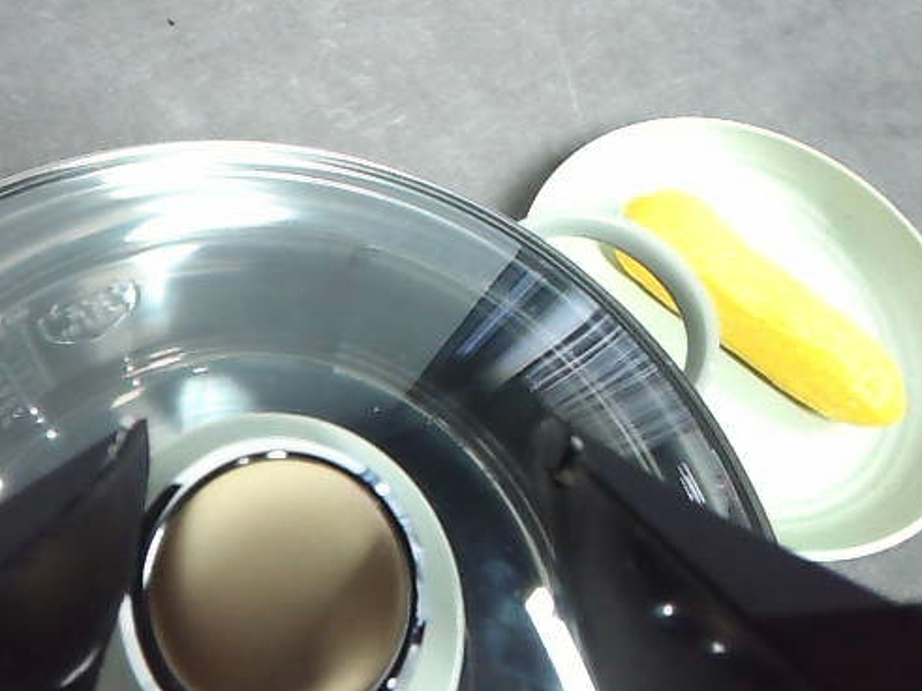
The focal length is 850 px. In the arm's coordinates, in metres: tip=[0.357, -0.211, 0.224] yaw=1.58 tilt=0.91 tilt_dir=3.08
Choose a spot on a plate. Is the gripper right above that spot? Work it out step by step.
Plate: at (845, 489)
Going straight down, the gripper lands at: (343, 506)
Error right in the picture ~ 0.225 m
Error up in the picture ~ 0.069 m
Picture right, in the arm's axes = (cos(yaw), sin(yaw)) = (cos(1.58), sin(1.58)) = (-0.009, 1.000)
Picture up, in the arm's axes = (-sin(yaw), cos(yaw)) = (-1.000, -0.009)
Move = error right * picture right + error up * picture up = 0.225 * (-0.009, 1.000) + 0.069 * (-1.000, -0.009) = (-0.071, 0.224) m
New position = tip + move = (0.357, -0.211) + (-0.071, 0.224) = (0.286, 0.013) m
Length of the move = sqrt((-0.071)**2 + 0.224**2) = 0.235 m
Lined up (within 0.02 m)? 0.235 >= 0.02, so no
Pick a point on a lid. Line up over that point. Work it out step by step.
Lid: at (252, 299)
Going straight down, the gripper lands at: (343, 506)
Error right in the picture ~ -0.018 m
Error up in the picture ~ 0.072 m
Picture right, in the arm's axes = (cos(yaw), sin(yaw)) = (cos(1.58), sin(1.58)) = (-0.009, 1.000)
Picture up, in the arm's axes = (-sin(yaw), cos(yaw)) = (-1.000, -0.009)
Move = error right * picture right + error up * picture up = -0.018 * (-0.009, 1.000) + 0.072 * (-1.000, -0.009) = (-0.072, -0.019) m
New position = tip + move = (0.357, -0.211) + (-0.072, -0.019) = (0.285, -0.230) m
Length of the move = sqrt((-0.072)**2 + (-0.019)**2) = 0.074 m
Lined up to begin with (within 0.02 m)? 0.074 >= 0.02, so no
